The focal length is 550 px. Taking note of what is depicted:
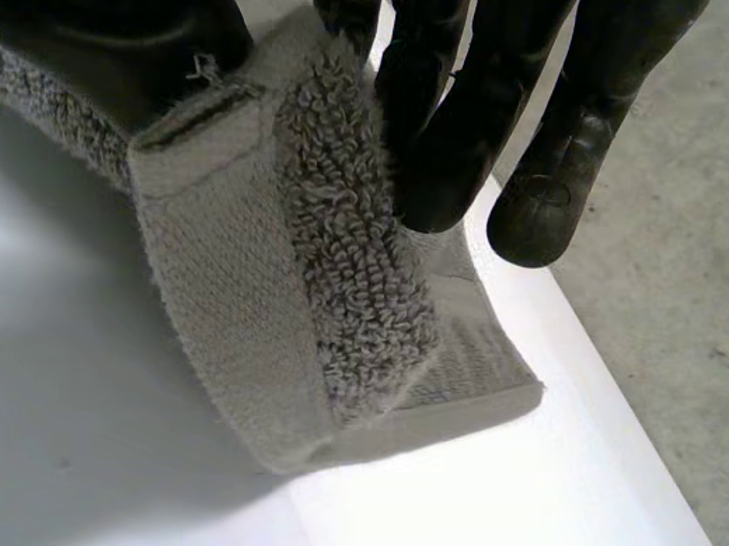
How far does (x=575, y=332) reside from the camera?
0.616 m

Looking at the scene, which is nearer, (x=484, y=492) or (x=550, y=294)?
(x=484, y=492)

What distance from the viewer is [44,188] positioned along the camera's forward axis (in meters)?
0.173

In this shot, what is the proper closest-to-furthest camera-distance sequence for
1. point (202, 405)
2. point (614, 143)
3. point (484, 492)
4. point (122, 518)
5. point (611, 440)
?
point (122, 518) < point (202, 405) < point (484, 492) < point (611, 440) < point (614, 143)

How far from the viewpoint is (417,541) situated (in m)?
0.223

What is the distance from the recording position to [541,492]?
33.3 cm

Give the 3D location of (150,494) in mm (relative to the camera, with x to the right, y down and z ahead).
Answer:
(-58, 60, 149)

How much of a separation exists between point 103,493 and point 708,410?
64.1 cm

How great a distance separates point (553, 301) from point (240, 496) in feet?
1.655

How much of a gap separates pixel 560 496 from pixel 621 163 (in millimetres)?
419

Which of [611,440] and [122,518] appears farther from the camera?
[611,440]

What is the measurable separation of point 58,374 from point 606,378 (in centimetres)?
59.4

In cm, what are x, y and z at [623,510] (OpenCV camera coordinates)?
(20.1, 18.5, 43.0)

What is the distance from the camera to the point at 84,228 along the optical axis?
176mm

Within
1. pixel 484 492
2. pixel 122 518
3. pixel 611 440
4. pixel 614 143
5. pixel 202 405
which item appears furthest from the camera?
pixel 614 143

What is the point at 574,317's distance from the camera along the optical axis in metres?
0.651

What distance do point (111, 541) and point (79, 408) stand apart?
0.035 meters

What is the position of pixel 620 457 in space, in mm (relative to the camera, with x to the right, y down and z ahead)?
(230, 166, 499)

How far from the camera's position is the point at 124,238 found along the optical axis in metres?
0.187

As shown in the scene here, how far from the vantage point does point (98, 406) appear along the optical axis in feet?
0.490

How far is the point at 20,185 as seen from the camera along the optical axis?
16.7cm

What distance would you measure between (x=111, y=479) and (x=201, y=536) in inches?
1.21

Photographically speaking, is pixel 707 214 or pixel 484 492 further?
pixel 707 214
